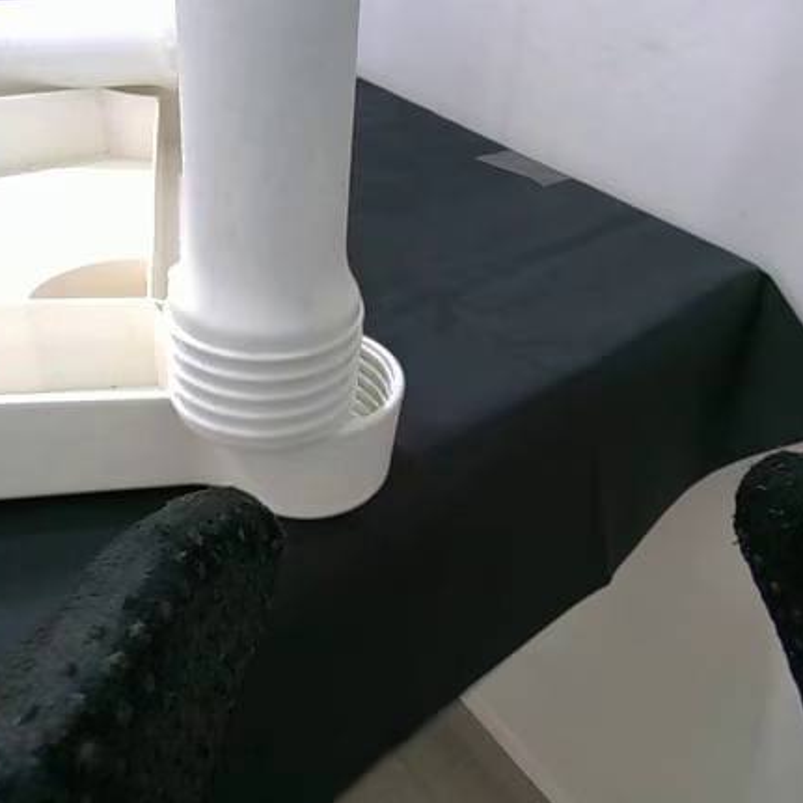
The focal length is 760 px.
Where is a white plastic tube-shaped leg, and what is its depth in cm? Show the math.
Pixel: (263, 310)
Endpoints: (183, 223), (345, 223)
Apparent size = 345 - 183 = 162 px
Actual size ≈ 4.5 cm
Depth = focal length × actual size / apparent size = 760 × 4.5 / 162 = 21.1 cm
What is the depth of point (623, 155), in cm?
52.0
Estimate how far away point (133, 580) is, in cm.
7.1
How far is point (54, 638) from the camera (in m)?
0.065
